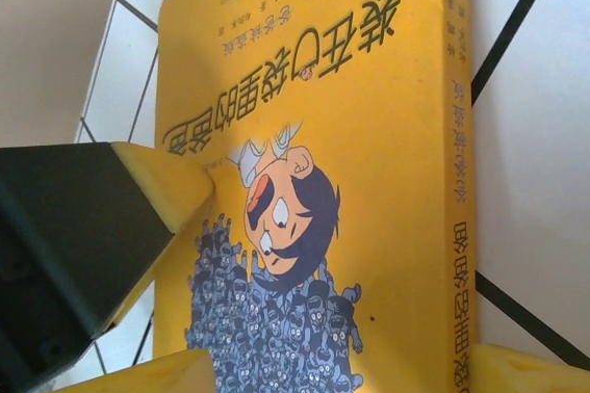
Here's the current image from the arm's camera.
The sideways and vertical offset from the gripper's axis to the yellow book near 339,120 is zero inches to the right and two inches up.
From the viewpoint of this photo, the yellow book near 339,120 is five inches away.
